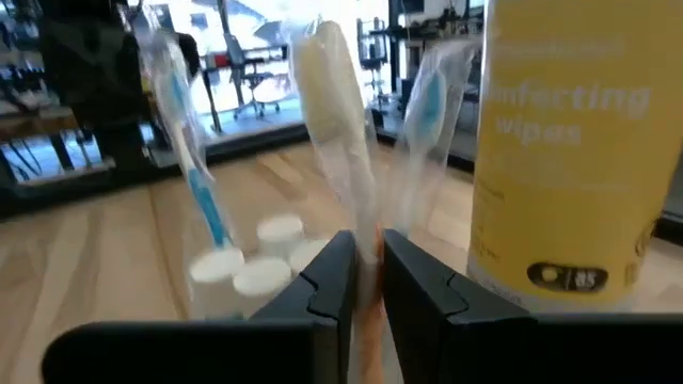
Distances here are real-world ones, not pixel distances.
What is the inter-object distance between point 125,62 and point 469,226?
35.9 cm

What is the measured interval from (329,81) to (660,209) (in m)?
0.20

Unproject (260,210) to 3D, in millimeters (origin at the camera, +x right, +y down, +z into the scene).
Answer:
(-90, 25, 396)

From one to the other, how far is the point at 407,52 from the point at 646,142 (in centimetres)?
421.2

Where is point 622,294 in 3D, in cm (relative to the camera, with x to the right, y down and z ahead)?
(16.7, 6.3, 20.2)

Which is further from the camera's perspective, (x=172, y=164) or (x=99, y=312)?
(x=172, y=164)

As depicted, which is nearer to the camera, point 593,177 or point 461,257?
point 593,177

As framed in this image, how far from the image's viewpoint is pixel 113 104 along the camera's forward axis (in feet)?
1.49

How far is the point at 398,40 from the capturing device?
4131mm

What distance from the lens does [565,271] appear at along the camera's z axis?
0.20 metres

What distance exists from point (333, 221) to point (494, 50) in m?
0.22

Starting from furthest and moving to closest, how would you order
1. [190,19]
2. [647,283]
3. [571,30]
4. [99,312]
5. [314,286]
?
[190,19] > [99,312] > [647,283] > [571,30] > [314,286]

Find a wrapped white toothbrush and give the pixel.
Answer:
(333, 111)

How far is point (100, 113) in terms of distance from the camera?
454mm

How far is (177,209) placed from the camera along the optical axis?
0.42 metres

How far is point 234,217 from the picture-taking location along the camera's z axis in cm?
38.8

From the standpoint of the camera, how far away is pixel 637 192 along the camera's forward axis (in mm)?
174

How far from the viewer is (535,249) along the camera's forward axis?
20.2cm
